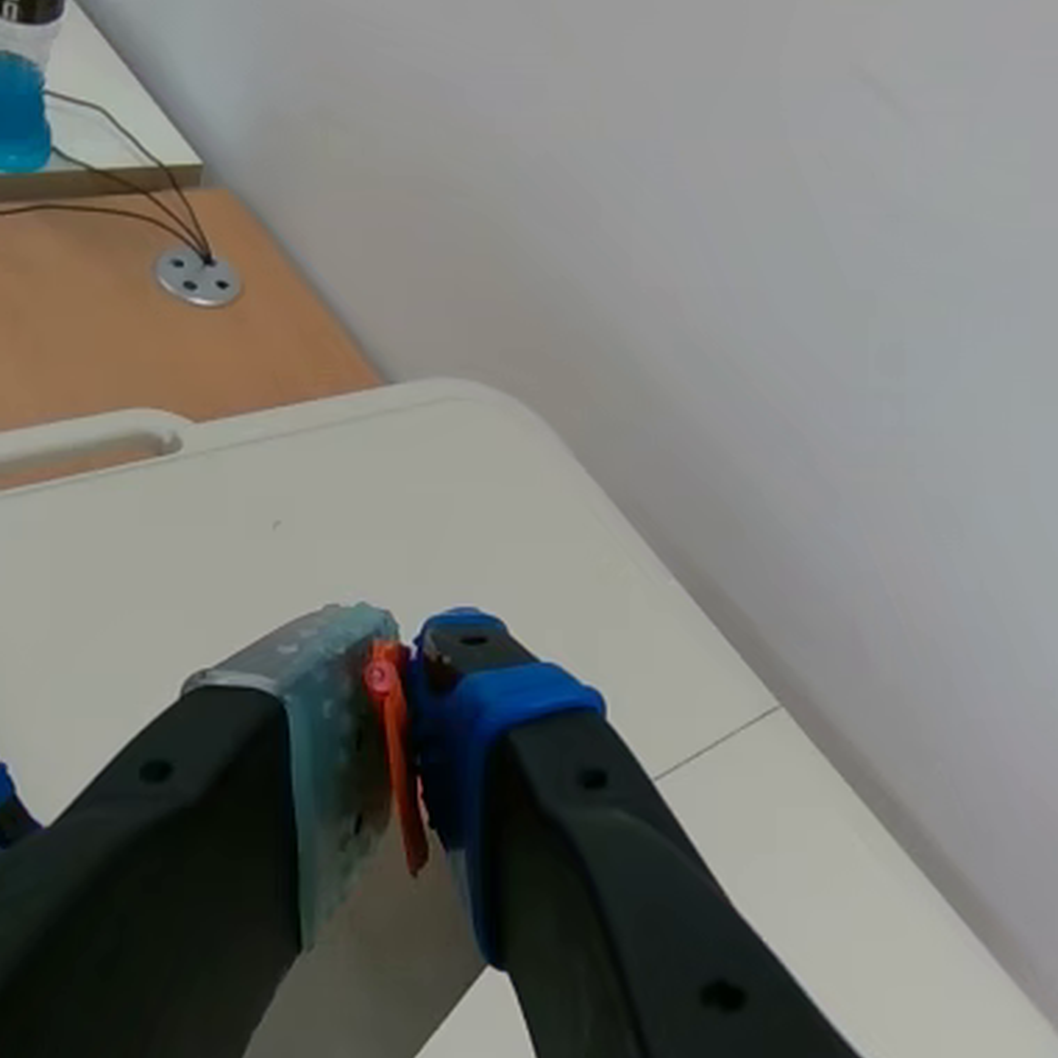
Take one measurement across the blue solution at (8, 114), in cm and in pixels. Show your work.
True size ≈ 8.9 cm
Edge pixels: (8, 54), (8, 171)
Apparent size = 171 - 54 = 117 px
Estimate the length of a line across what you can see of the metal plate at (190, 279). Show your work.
True size ≈ 7.1 cm
Edge pixels: (158, 265), (240, 290)
Apparent size = sqrt((240 - 158)^2 + (290 - 265)^2) = 86 px
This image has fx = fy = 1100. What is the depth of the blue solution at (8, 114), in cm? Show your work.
Depth = focal length * true size / apparent size = 1100 * 8.9 / 117 = 83.7 cm
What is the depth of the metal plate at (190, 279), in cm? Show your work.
Depth = focal length * true size / apparent size = 1100 * 7.1 / 86 = 90.8 cm
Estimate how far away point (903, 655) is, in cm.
68.3
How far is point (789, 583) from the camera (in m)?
0.73
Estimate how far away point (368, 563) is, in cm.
53.7
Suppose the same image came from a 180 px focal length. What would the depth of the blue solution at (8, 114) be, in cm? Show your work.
Depth = focal length * true size / apparent size = 180 * 8.9 / 117 = 13.7 cm
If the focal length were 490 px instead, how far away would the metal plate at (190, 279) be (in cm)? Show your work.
Depth = focal length * true size / apparent size = 490 * 7.1 / 86 = 40.5 cm
